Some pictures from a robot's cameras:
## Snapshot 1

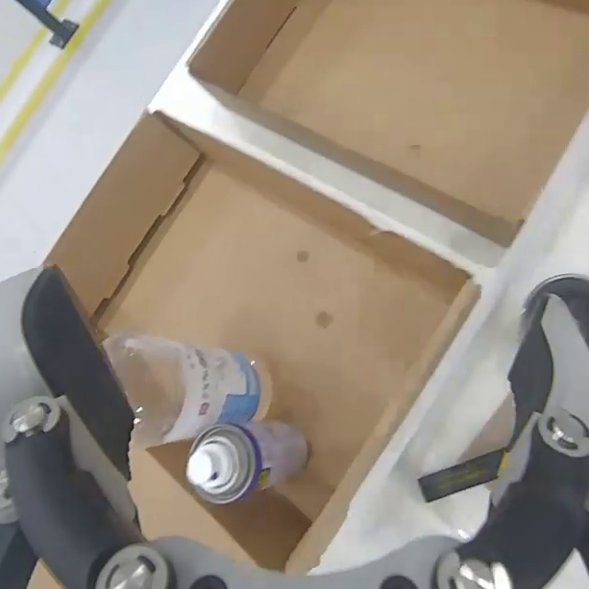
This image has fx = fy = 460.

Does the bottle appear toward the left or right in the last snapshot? left
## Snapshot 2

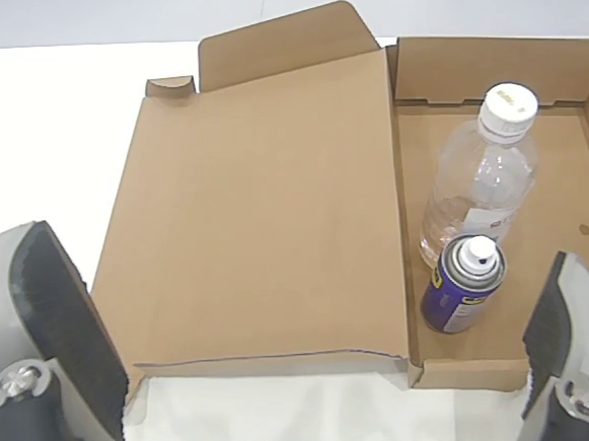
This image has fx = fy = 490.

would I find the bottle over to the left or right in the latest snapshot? right
